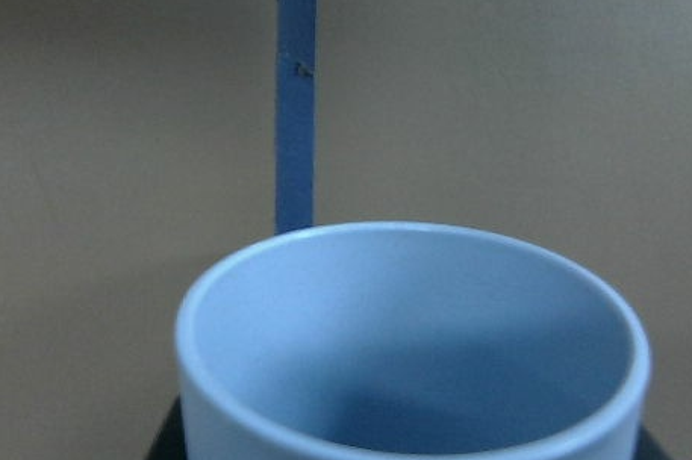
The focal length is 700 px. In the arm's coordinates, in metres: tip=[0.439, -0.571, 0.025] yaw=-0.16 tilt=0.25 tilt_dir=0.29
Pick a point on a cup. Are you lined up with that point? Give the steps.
Cup: pixel (383, 372)
Where the gripper would land: (390, 417)
Error right in the picture ≈ -0.005 m
Error up in the picture ≈ 0.014 m
Picture right, in the arm's axes = (cos(yaw), sin(yaw)) = (cos(-0.16), sin(-0.16)) = (0.987, -0.159)
Picture up, in the arm's axes = (-sin(yaw), cos(yaw)) = (0.159, 0.987)
Move = error right · picture right + error up · picture up = -0.005 · (0.987, -0.159) + 0.014 · (0.159, 0.987) = (-0.003, 0.015) m
Goal = tip + move = (0.439, -0.571) + (-0.003, 0.015) = (0.436, -0.556) m
Distance to move = √((-0.003)² + 0.015²) = 0.015 m
Lined up (within 0.02 m)? 0.015 < 0.02, so yes
